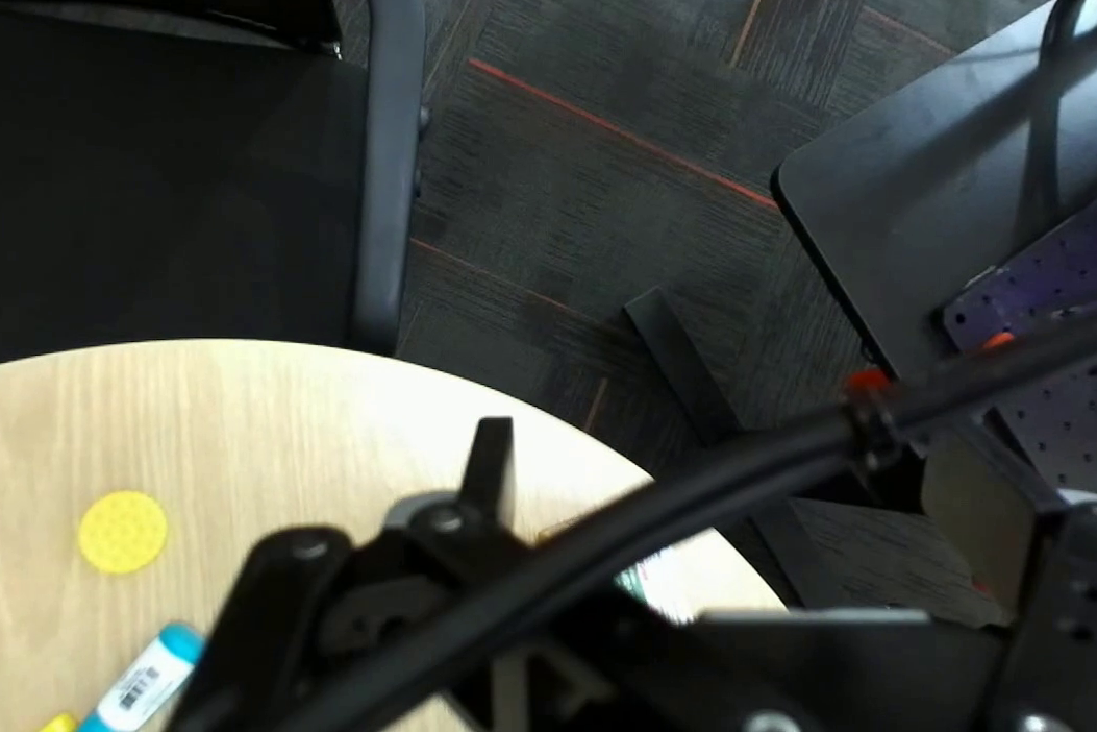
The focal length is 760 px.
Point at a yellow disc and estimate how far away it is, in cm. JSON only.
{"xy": [123, 531], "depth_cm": 44.4}
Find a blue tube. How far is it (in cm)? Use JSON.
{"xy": [141, 679], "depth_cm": 41.3}
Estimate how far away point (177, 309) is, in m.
0.725
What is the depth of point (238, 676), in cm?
8.4
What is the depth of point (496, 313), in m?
1.244
